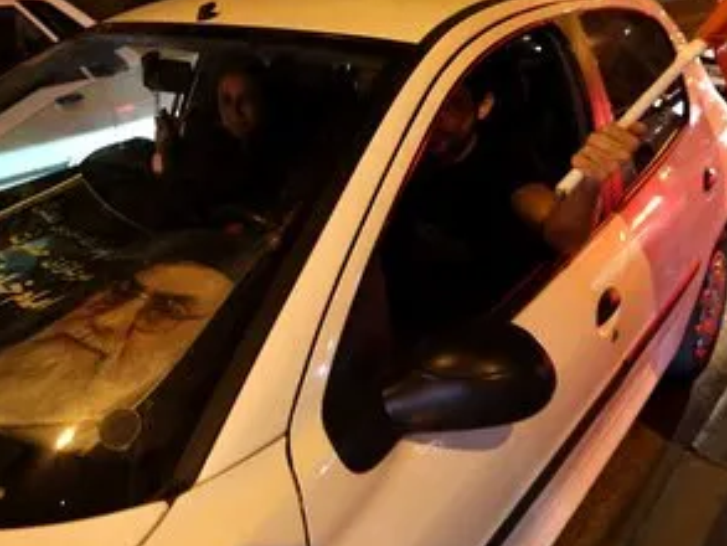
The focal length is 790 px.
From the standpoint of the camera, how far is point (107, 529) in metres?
1.33

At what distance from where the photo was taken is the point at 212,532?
1.33 meters

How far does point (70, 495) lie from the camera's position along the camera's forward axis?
4.57 feet

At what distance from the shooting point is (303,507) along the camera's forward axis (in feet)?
4.67

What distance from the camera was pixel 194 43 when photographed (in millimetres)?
2222

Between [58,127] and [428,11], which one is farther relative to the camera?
[58,127]

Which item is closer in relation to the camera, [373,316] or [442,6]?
[373,316]

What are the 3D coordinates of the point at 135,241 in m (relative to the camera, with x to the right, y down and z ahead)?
(-0.61, -0.09, 2.15)

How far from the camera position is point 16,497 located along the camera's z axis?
1.40 m

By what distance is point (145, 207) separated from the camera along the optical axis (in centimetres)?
230

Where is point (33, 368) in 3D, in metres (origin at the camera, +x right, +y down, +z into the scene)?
(-0.69, 0.19, 1.71)

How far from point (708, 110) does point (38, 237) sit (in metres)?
2.65

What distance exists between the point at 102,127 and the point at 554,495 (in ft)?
7.45

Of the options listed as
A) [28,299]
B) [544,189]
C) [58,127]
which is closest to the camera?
[28,299]

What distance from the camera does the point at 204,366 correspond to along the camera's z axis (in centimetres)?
149

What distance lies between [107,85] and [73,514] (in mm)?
1922

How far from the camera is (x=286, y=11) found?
220cm

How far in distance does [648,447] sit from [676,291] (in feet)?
2.51

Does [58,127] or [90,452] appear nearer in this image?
[90,452]

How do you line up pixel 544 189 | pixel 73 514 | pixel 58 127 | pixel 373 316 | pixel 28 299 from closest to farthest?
pixel 73 514 < pixel 373 316 < pixel 28 299 < pixel 544 189 < pixel 58 127

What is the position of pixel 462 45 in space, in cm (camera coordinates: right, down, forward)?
(25, -57, 192)

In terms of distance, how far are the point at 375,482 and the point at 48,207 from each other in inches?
57.9

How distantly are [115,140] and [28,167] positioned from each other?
377 millimetres
